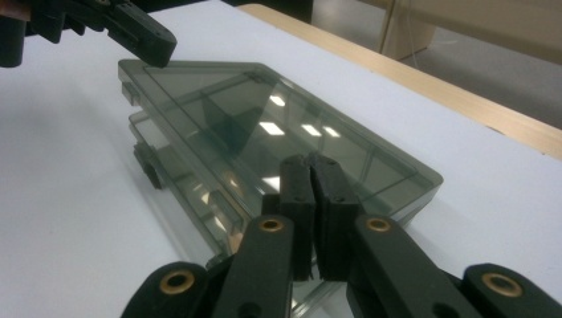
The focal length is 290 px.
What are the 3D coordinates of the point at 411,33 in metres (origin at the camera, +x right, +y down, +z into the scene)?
(0.797, -0.764, 1.729)

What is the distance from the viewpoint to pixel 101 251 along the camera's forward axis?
190 millimetres

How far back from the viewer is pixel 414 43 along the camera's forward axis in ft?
5.93

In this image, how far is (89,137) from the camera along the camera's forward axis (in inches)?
10.71

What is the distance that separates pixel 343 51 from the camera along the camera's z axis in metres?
0.47

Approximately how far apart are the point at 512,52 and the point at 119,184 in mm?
2442

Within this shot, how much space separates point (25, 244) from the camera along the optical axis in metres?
0.19

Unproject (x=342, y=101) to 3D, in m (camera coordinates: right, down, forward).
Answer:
(0.071, -0.066, 0.326)

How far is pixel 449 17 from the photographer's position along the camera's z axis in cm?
134.7

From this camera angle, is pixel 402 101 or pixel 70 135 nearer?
pixel 70 135

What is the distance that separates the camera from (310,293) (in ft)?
0.40

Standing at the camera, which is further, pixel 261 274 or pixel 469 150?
pixel 469 150

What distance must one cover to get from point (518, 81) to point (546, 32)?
604mm

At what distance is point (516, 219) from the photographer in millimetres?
216

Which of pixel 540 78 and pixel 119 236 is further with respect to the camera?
pixel 540 78

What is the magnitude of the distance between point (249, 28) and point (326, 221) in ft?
1.52

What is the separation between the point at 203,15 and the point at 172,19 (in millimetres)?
54
